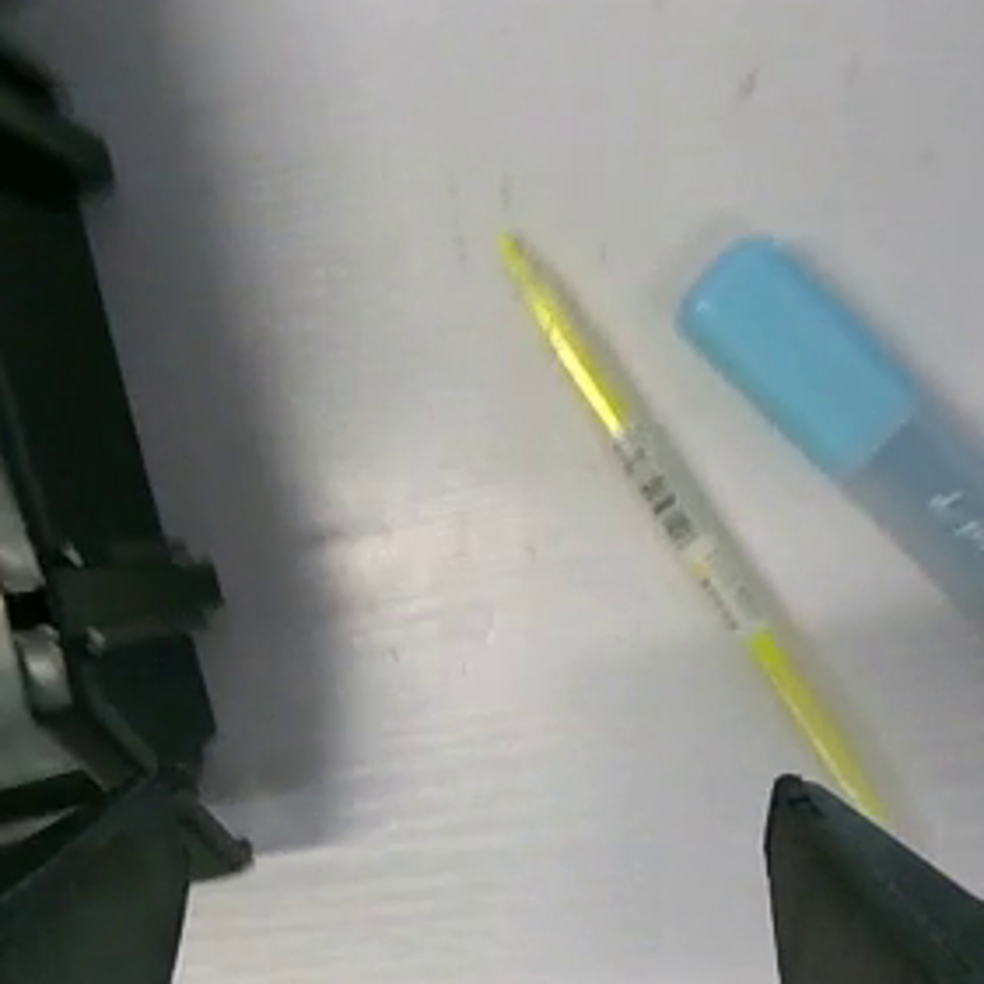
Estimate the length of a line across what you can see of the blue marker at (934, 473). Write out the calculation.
Real size ≈ 2.1 cm
Opposite edges: (884, 524), (966, 442)
Size in pixels = √((966 − 884)² + (524 − 442)²) = 116 px
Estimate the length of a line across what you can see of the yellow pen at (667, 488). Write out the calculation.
Real size ≈ 13.8 cm
Opposite edges: (502, 238), (888, 822)
Size in pixels = √((888 − 502)² + (822 − 238)²) = 700 px
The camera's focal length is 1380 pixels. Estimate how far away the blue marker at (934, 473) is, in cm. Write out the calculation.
Depth = focal length × real size ÷ size in pixels = 1380 × 2.1 ÷ 116 = 25.0 cm
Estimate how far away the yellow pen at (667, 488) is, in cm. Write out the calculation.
Depth = focal length × real size ÷ size in pixels = 1380 × 13.8 ÷ 700 = 27.2 cm
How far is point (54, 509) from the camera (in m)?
0.231
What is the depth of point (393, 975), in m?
0.289
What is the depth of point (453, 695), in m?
0.283
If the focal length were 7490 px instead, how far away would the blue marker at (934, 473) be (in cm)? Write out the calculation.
Depth = focal length × real size ÷ size in pixels = 7490 × 2.1 ÷ 116 = 135.6 cm
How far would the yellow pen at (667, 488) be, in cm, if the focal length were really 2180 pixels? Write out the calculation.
Depth = focal length × real size ÷ size in pixels = 2180 × 13.8 ÷ 700 = 43.0 cm
